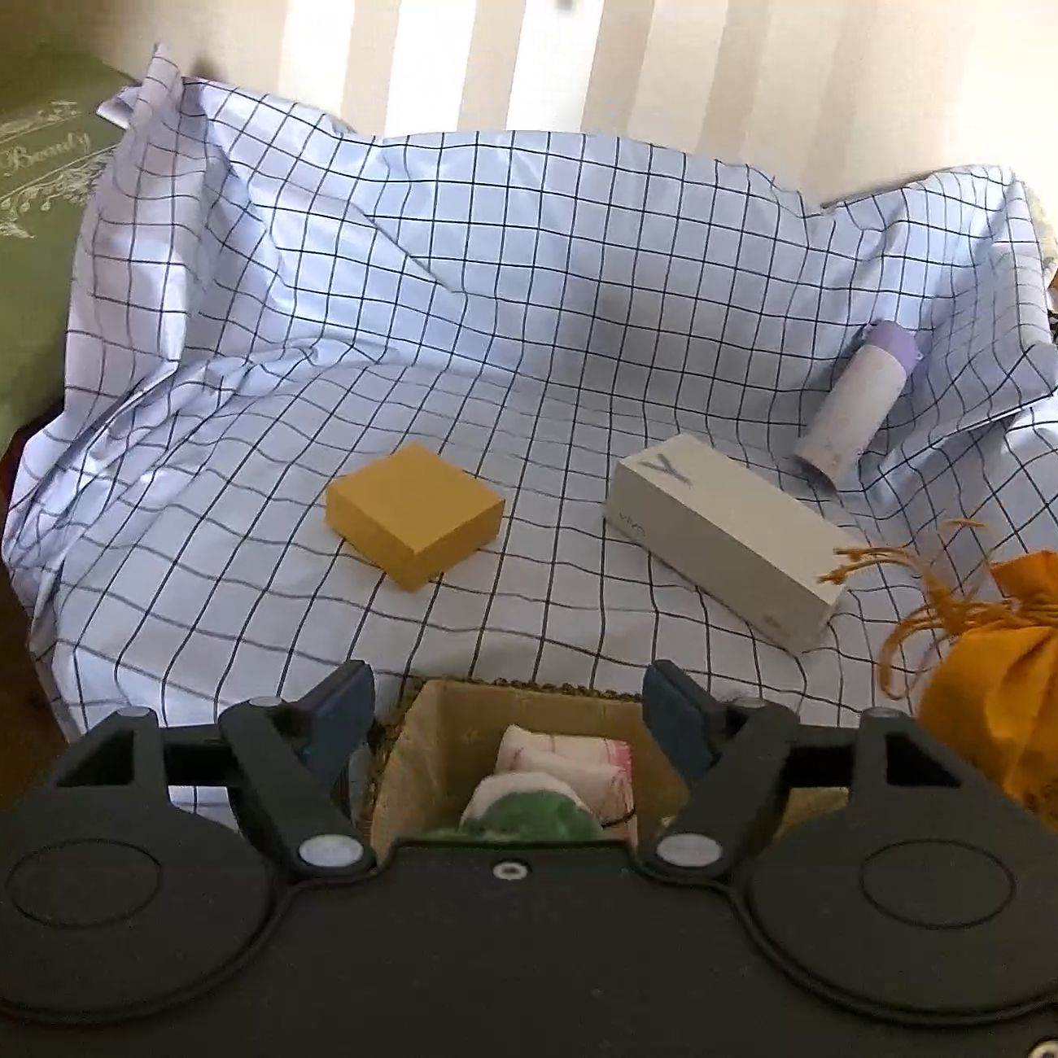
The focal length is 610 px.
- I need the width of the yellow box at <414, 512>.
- Close to 9.0 centimetres.
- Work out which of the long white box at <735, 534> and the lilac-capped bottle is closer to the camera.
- The long white box is nearer.
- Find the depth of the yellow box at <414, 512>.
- 37.0 centimetres, roughly.
